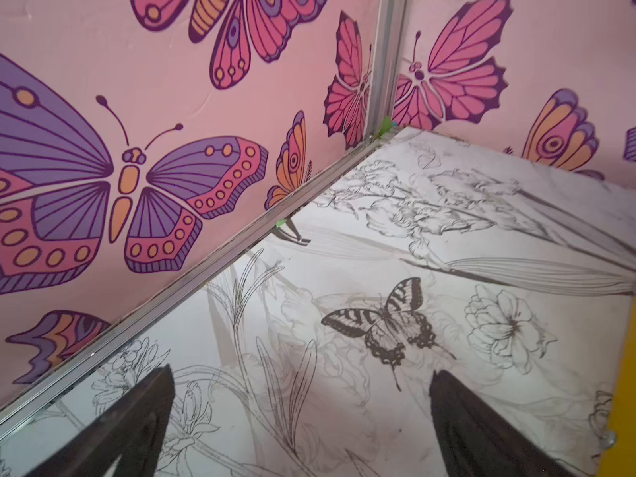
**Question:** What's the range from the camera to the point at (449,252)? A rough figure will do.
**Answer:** 0.26 meters

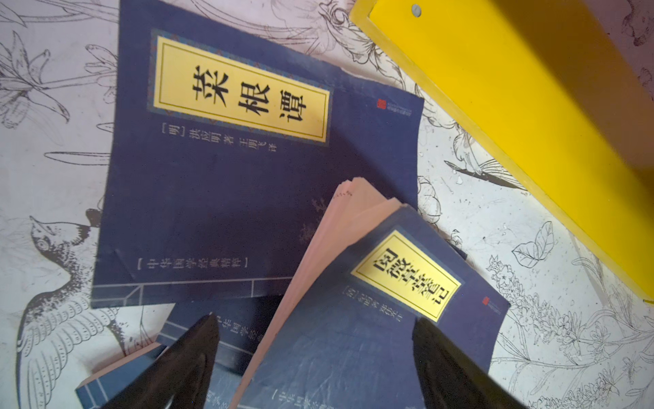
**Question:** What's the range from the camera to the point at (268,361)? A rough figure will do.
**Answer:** 0.11 meters

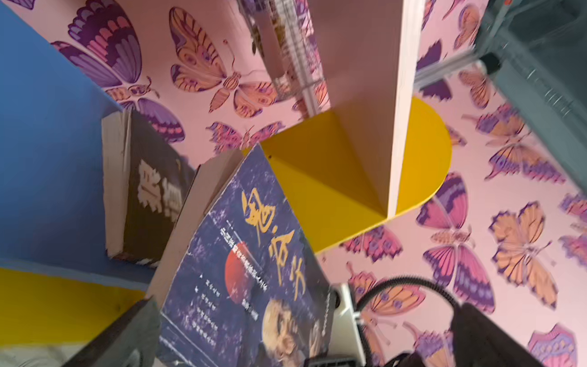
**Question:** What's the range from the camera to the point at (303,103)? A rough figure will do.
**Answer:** 0.84 meters

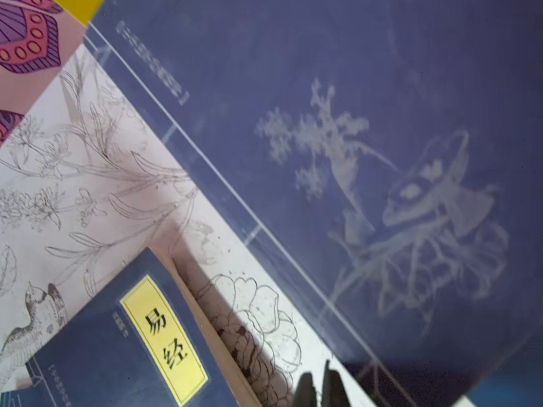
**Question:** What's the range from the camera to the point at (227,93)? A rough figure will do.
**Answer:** 0.12 meters

